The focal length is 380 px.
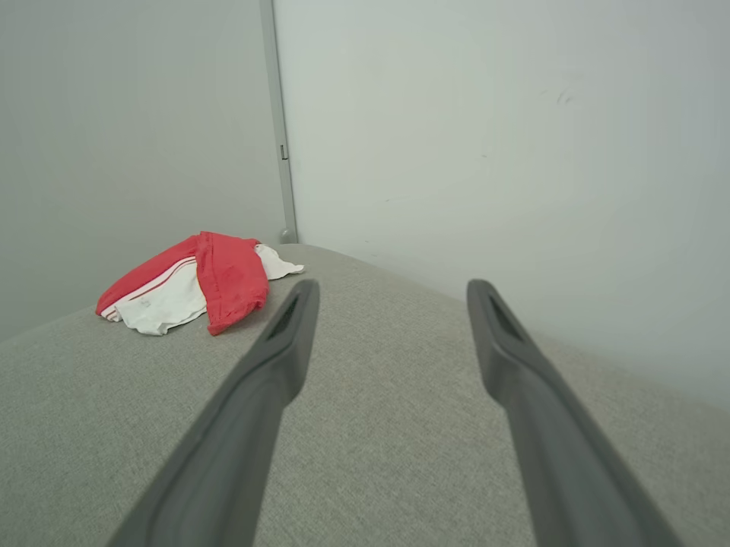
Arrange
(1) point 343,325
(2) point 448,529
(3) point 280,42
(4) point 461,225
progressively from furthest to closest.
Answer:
(3) point 280,42 → (4) point 461,225 → (1) point 343,325 → (2) point 448,529

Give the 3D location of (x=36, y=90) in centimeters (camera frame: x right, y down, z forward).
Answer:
(-54.3, -30.2, 61.0)

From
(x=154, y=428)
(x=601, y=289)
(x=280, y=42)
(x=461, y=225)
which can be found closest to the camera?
(x=154, y=428)

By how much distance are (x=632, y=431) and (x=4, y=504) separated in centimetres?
47.5

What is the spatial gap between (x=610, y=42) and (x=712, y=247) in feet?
0.921

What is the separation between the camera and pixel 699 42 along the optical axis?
1.206 ft

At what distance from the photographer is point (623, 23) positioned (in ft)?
1.349

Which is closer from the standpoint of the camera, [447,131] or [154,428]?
[154,428]

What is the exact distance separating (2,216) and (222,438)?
82.6 cm

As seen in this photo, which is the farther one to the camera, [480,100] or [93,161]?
[93,161]

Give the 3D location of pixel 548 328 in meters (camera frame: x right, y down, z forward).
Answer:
(0.302, 0.091, 0.593)

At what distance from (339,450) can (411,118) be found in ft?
1.904

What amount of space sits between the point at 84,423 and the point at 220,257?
0.249 metres

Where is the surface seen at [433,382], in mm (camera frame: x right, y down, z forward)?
(62, 101, 340)

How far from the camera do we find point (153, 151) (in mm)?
760

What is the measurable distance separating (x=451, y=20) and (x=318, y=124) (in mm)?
380

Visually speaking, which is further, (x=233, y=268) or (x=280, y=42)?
(x=280, y=42)

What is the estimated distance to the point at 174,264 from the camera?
1.661 ft

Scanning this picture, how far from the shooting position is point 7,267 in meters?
0.659

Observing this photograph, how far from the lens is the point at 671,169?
41.9 centimetres

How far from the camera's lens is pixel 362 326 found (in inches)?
16.59

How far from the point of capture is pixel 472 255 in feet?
2.169

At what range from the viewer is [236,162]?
0.879 metres
